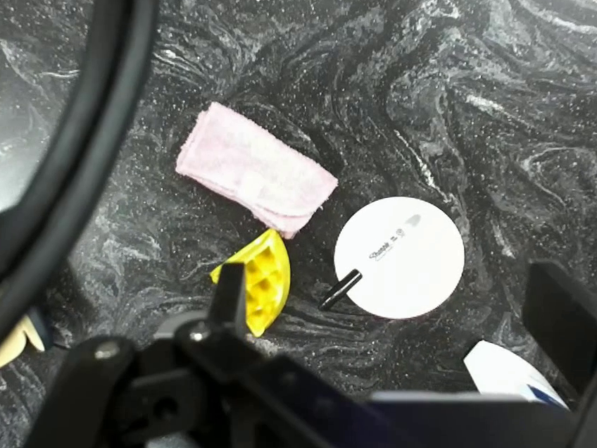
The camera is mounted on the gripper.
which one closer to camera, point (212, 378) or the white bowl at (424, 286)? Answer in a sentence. Weighing point (212, 378) against the white bowl at (424, 286) for camera distance, the nearer is point (212, 378).
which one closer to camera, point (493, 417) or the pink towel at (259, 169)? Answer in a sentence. Weighing point (493, 417) against the pink towel at (259, 169) for camera distance, the nearer is point (493, 417).
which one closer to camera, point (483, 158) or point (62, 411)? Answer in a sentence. Weighing point (483, 158) against point (62, 411) for camera distance, the nearer is point (62, 411).
